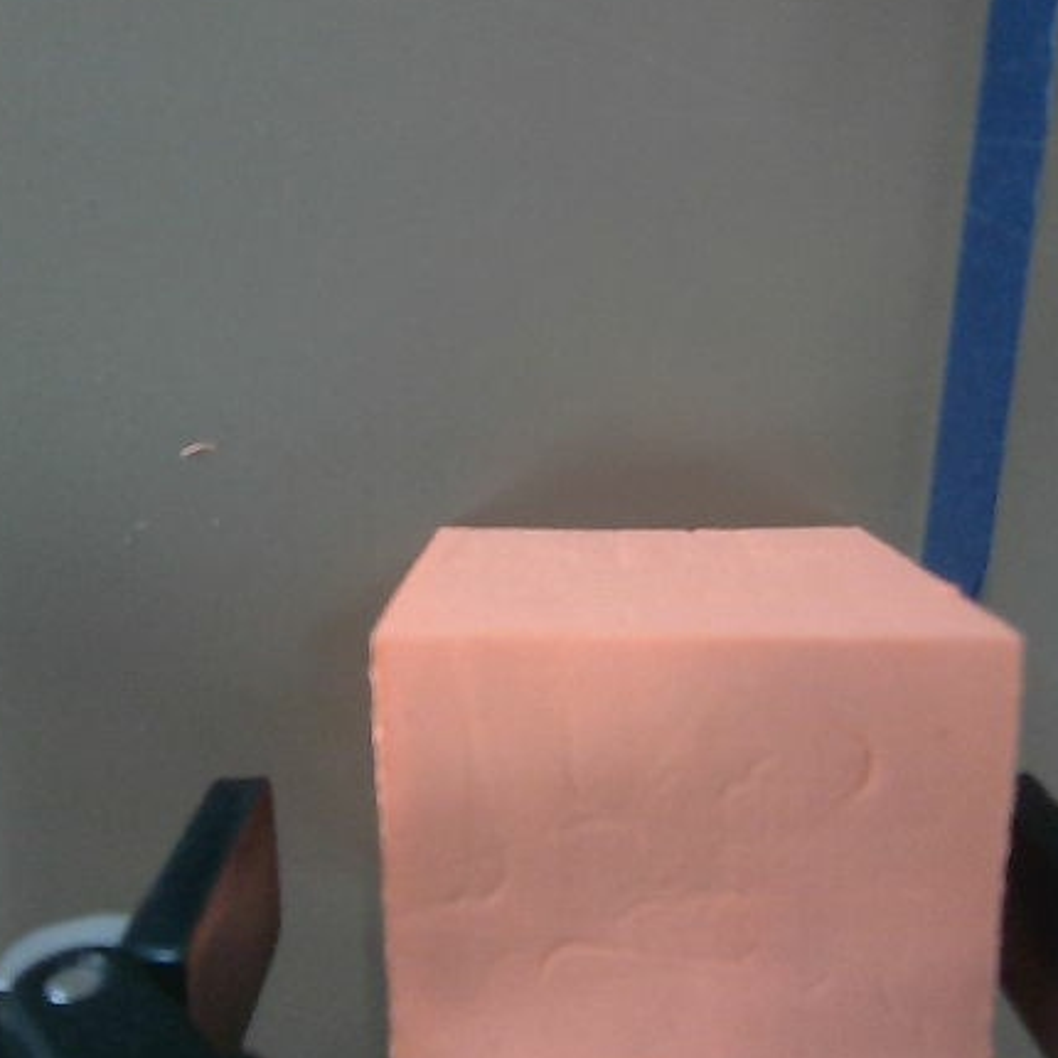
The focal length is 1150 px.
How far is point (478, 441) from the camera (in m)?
0.167
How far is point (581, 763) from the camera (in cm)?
11.2
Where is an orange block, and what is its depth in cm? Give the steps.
Location: (697, 768)
Edge pixels: (382, 826), (1007, 826)
Size in the image = 1007 − 382 = 625 px
Real size ≈ 6.1 cm
Depth = focal length × real size ÷ size in the image = 1150 × 6.1 ÷ 625 = 11.2 cm
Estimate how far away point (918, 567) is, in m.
0.169
